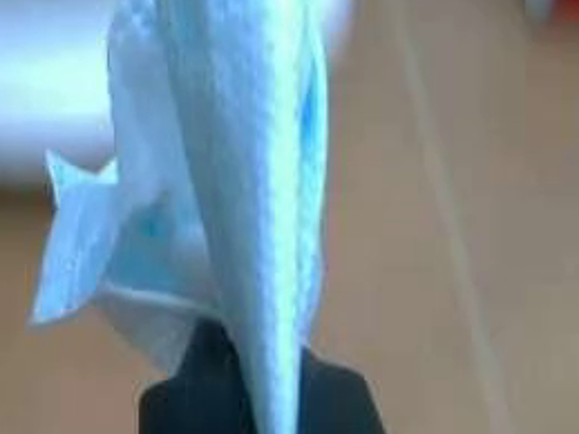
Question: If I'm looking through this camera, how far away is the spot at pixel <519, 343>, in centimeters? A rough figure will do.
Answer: 42cm.

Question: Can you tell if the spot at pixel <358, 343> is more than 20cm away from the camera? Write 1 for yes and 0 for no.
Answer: 1

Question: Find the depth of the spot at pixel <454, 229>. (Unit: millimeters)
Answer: Around 486mm.

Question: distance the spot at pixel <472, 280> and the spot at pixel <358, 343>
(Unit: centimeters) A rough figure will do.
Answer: Looks like 9cm.

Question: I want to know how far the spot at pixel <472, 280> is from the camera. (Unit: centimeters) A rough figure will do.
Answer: Close to 45cm.

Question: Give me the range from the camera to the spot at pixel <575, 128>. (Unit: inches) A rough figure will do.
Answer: Its depth is about 23in.

